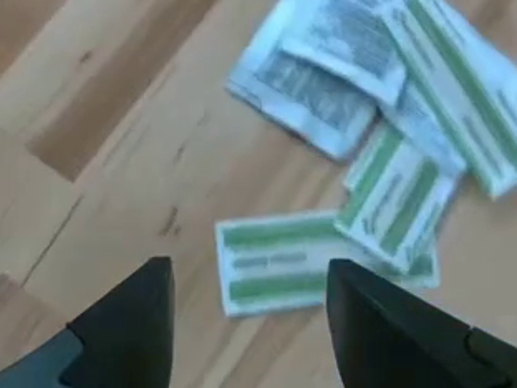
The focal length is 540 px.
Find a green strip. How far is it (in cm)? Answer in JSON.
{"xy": [474, 90], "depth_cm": 21.9}
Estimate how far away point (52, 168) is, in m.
0.194
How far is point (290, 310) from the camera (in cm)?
20.3
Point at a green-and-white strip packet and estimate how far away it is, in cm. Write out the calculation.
Location: (390, 216)
Opposite edges: (373, 254), (422, 152)
Size in pixels = √((422 - 373)² + (254 - 152)²) = 113 px
Physical size ≈ 4.6 cm
Depth = focal length × physical size / size in pixels = 540 × 4.6 / 113 = 22.0 cm
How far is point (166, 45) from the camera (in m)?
0.205
